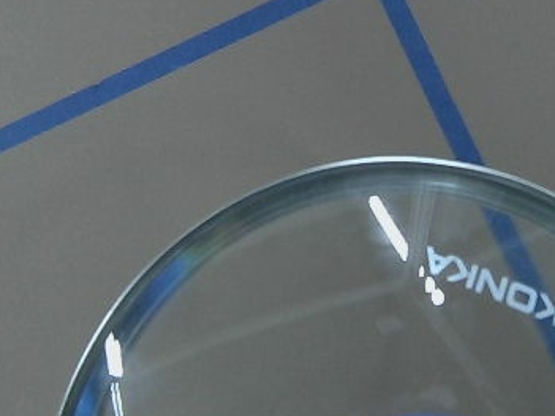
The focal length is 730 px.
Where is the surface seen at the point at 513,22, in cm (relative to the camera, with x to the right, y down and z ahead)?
(9.9, -7.8, 29.7)

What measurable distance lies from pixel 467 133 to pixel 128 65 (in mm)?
150

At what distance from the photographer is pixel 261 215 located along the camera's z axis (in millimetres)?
216

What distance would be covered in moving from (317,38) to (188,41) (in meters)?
0.06

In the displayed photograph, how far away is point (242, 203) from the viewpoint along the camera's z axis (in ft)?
0.70

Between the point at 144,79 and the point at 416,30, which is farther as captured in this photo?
the point at 144,79

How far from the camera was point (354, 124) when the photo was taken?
1.019 feet

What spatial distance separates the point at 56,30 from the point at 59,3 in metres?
0.01

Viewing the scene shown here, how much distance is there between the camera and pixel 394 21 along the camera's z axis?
306 millimetres

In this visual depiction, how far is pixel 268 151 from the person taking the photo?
0.32 m

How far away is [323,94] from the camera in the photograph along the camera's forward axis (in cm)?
31.3

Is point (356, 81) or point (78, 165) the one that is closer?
point (356, 81)

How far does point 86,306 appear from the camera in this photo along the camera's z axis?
335 millimetres

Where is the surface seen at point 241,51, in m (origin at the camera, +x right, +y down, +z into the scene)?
(-0.016, -0.068, 0.319)

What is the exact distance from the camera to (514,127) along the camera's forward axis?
29.8 cm

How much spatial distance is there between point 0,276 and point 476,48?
0.23 meters

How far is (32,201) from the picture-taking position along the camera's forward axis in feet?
1.11

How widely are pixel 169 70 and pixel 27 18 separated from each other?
6.9 centimetres

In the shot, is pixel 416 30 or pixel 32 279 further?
pixel 32 279

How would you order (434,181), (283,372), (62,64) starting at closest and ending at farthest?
(434,181) < (283,372) < (62,64)

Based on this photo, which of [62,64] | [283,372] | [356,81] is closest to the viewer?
[283,372]

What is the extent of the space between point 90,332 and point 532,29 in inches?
9.08

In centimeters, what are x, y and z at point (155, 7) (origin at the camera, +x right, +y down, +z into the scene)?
(-5.3, -8.8, 32.5)
